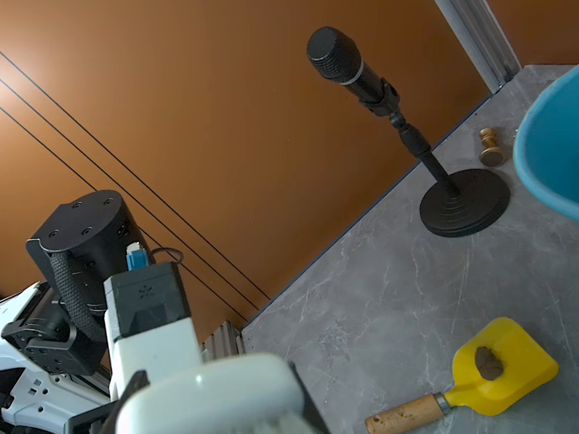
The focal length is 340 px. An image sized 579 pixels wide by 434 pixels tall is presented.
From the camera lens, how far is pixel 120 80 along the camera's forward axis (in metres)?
0.544

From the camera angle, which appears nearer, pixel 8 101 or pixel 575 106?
pixel 575 106

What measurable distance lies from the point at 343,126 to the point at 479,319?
1.240ft

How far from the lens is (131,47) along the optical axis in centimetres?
53.1

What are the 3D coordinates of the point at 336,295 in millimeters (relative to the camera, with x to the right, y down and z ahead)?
(74, 122, 625)

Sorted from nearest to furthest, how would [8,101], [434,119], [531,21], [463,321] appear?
[463,321] < [8,101] < [531,21] < [434,119]

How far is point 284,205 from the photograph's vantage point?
2.363 feet

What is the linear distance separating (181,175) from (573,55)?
2.173ft

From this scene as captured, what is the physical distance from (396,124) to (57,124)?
0.558m

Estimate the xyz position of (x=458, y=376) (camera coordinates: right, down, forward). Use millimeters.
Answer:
(176, 159, 430)

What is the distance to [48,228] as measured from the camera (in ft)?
0.725

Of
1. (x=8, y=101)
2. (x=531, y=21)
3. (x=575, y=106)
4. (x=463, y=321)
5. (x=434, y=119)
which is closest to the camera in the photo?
(x=575, y=106)

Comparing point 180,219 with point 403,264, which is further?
point 180,219

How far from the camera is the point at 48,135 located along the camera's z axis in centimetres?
54.0

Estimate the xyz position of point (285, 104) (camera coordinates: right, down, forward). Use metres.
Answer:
(-0.010, -0.199, 0.646)

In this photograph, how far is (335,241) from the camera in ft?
2.548

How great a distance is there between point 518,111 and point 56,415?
0.781m

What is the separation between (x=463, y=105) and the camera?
29.66 inches

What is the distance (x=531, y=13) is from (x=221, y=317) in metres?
0.758

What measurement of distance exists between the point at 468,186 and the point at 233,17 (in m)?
0.449

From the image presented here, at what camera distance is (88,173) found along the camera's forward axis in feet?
1.917

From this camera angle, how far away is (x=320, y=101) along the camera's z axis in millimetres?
663

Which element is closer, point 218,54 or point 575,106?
point 575,106
